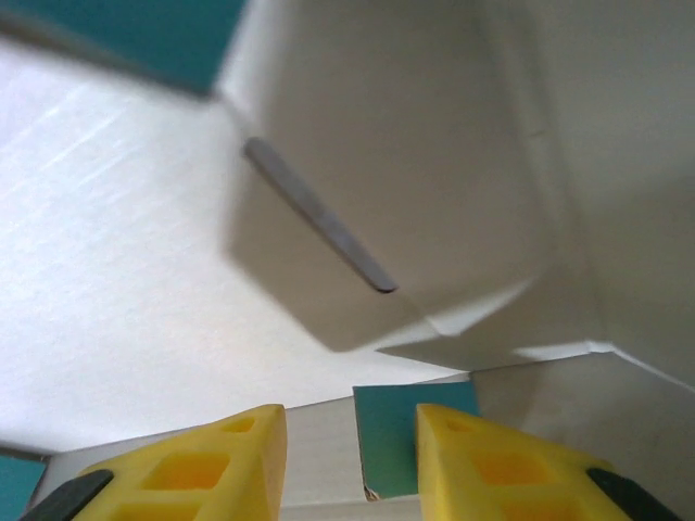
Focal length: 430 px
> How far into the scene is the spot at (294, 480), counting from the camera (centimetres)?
12.1 cm.
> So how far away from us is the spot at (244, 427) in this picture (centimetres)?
8.1 cm.
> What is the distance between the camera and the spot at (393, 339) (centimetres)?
9.5 cm.
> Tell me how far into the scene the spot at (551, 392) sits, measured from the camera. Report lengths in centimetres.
9.7 cm.
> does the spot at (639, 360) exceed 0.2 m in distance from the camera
No.
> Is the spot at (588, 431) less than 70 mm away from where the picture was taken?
No.
